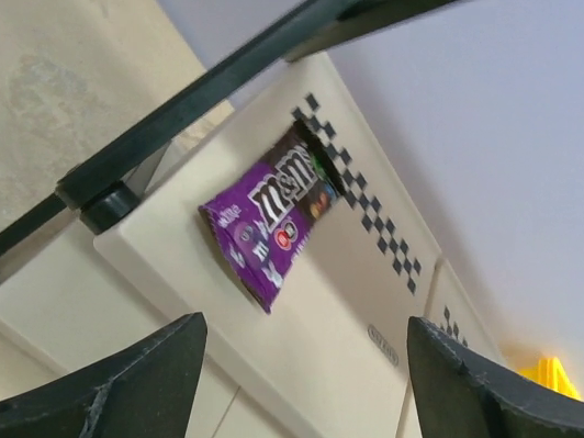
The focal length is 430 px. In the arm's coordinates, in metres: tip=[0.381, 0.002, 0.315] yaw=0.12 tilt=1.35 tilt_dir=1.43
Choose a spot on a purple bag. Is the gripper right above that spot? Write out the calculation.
Purple bag: pixel (261, 220)
Where the gripper would land: (17, 383)
Gap right in the image ≈ 0.024 m
Gap up in the image ≈ 0.070 m
Image right, in the arm's axes = (cos(yaw), sin(yaw)) = (cos(0.12), sin(0.12)) = (0.993, 0.120)
Image up, in the arm's axes = (-sin(yaw), cos(yaw)) = (-0.120, 0.993)
Move = gap right · image right + gap up · image up = 0.024 · (0.993, 0.120) + 0.070 · (-0.120, 0.993) = (0.015, 0.072) m
Goal = tip + move = (0.381, 0.002) + (0.015, 0.072) = (0.396, 0.074) m
Distance to move = √(0.015² + 0.072²) = 0.074 m
Lined up (within 0.02 m)? 0.074 ≥ 0.02, so no
